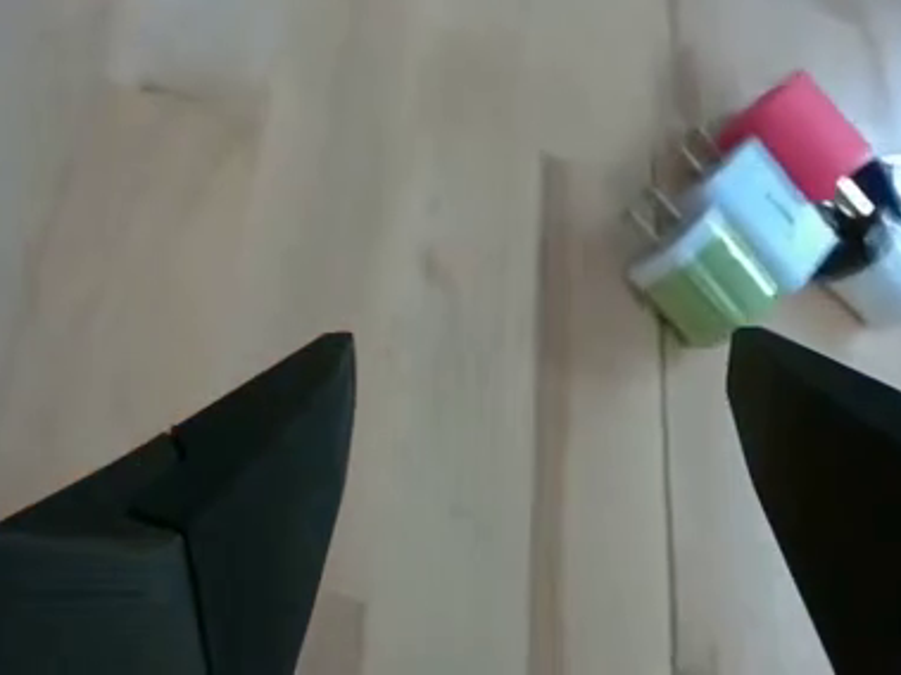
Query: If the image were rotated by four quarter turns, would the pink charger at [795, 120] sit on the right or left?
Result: right
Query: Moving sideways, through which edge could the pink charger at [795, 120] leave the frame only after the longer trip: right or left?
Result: left
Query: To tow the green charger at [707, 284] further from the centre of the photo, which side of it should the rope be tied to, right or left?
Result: right
